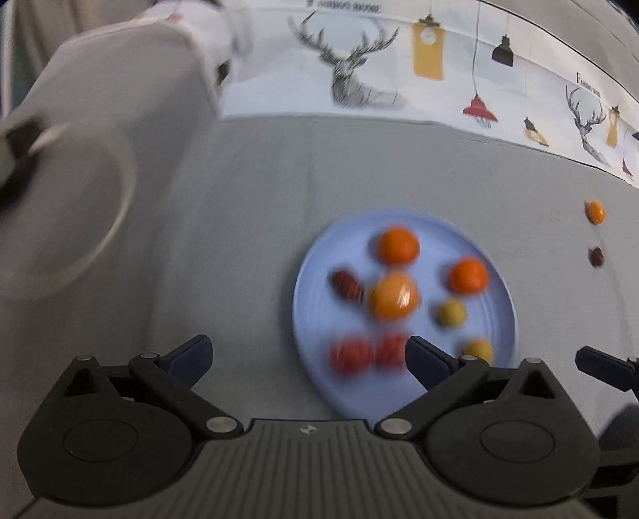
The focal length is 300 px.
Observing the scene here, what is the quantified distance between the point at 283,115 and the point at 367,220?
234mm

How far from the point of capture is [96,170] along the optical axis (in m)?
0.147

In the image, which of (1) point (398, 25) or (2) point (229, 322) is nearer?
(2) point (229, 322)

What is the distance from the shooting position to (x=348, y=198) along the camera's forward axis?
0.310 m

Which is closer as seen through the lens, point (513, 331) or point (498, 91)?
point (513, 331)

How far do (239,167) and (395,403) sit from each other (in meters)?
0.294

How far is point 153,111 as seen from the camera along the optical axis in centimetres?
20.9

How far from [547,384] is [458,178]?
0.336m

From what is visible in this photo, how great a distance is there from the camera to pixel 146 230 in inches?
8.55

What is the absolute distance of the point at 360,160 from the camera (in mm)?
345

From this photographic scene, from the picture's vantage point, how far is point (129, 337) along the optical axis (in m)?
0.181

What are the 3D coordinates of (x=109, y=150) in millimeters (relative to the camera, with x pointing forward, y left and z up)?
(155, 137, 78)

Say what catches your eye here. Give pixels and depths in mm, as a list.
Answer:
- red fruits [368, 355]: 206 mm

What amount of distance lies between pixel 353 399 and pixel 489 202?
294 mm

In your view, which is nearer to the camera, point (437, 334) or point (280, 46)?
point (437, 334)

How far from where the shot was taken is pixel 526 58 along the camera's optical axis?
36.7 centimetres

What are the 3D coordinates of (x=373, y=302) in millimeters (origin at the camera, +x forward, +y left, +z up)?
(227, -48, -28)

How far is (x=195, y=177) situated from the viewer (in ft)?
0.997
